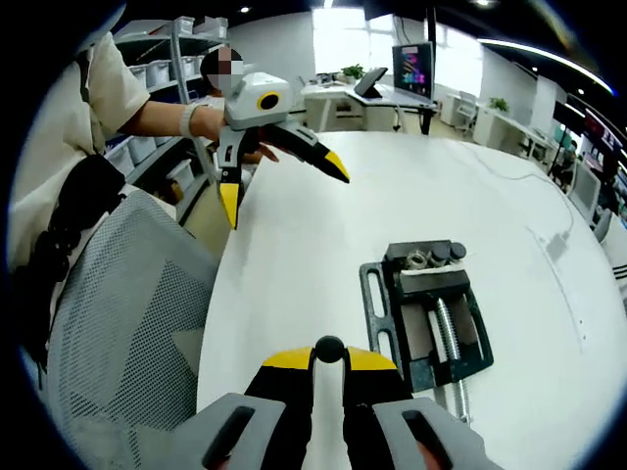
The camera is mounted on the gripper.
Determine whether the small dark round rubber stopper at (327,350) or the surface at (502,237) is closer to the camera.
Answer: the small dark round rubber stopper at (327,350)
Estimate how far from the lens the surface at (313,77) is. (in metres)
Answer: ~2.909m
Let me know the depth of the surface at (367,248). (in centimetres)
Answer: ~26.5cm
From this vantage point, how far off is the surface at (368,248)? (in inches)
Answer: ~10.4in
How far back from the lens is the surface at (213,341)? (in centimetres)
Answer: ~19.0cm
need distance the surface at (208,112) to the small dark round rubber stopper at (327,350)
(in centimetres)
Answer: ~32.8cm
